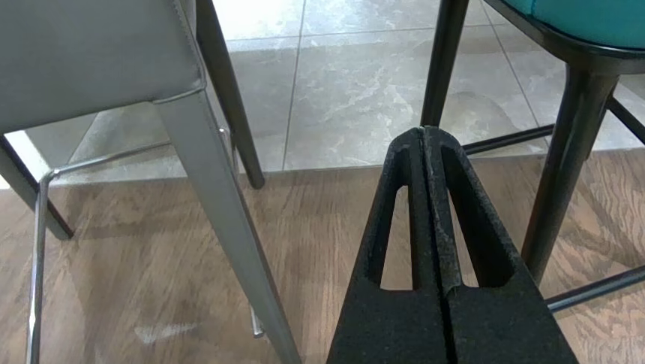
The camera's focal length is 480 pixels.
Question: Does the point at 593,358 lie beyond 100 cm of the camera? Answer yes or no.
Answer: No.

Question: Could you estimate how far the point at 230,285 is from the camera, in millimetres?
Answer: Approx. 903 mm.

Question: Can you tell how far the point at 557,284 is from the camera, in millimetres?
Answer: Approx. 807 mm.

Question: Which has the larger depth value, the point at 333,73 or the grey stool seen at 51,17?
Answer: The point at 333,73.

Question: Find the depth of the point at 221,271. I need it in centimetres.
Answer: Approx. 92.5 cm.

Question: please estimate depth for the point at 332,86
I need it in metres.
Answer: Approx. 1.285 m.

